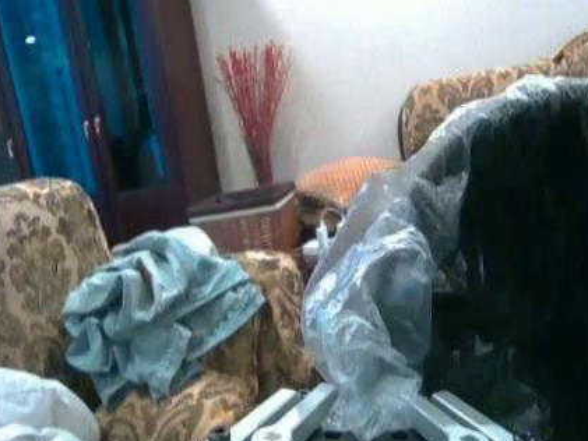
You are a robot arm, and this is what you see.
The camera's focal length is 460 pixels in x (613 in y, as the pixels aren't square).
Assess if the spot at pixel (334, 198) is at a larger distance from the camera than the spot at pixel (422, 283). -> yes
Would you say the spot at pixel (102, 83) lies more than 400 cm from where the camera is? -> no
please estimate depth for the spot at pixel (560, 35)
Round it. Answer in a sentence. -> The distance between the lens and the spot at pixel (560, 35) is 210 cm.
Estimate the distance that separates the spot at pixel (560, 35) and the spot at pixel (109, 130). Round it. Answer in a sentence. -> The straight-line distance between the spot at pixel (560, 35) and the spot at pixel (109, 130) is 232 cm.
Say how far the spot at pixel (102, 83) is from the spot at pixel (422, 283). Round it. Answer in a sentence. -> A string stretched from the spot at pixel (102, 83) to the spot at pixel (422, 283) would measure 257 cm.
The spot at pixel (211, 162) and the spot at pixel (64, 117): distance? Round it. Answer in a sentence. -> The actual distance between the spot at pixel (211, 162) and the spot at pixel (64, 117) is close to 78 cm.
